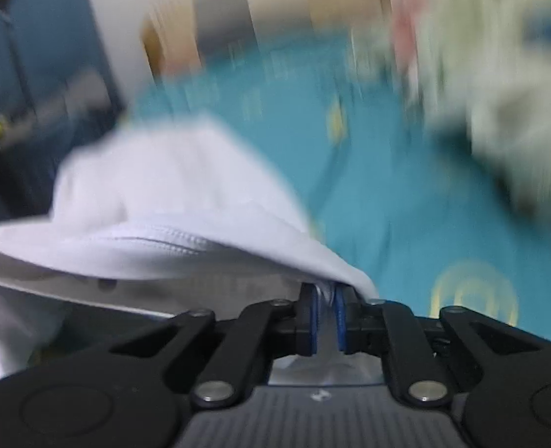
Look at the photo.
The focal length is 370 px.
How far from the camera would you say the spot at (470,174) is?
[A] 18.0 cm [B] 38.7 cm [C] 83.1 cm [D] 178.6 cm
[B] 38.7 cm

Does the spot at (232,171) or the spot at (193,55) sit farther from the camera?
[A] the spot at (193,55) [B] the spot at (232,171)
[A] the spot at (193,55)

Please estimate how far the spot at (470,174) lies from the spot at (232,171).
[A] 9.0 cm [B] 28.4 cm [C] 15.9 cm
[B] 28.4 cm

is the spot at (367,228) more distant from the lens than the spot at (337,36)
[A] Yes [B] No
[B] No

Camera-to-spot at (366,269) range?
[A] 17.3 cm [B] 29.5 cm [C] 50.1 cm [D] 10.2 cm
[B] 29.5 cm

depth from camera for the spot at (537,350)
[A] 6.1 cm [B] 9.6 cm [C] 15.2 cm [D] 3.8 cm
[A] 6.1 cm

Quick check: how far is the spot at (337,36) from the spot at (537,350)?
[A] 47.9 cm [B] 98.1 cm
[B] 98.1 cm

